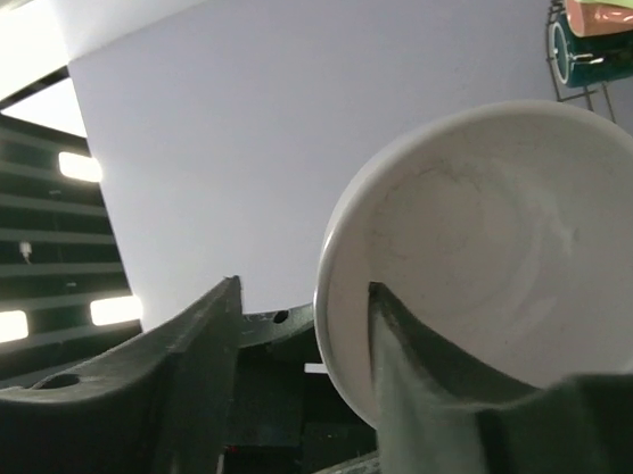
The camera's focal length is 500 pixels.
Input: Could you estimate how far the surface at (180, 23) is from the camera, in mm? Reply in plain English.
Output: Approximately 832 mm.
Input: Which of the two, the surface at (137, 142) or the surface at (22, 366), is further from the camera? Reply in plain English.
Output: The surface at (22, 366) lies farther out.
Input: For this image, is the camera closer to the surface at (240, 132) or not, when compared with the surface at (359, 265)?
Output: No
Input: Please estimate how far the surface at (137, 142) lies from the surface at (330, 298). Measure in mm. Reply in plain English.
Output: It's about 820 mm.
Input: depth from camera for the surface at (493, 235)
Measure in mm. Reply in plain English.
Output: Roughly 163 mm from the viewpoint.
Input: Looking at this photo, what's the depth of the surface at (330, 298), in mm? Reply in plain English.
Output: It's roughly 144 mm from the lens.
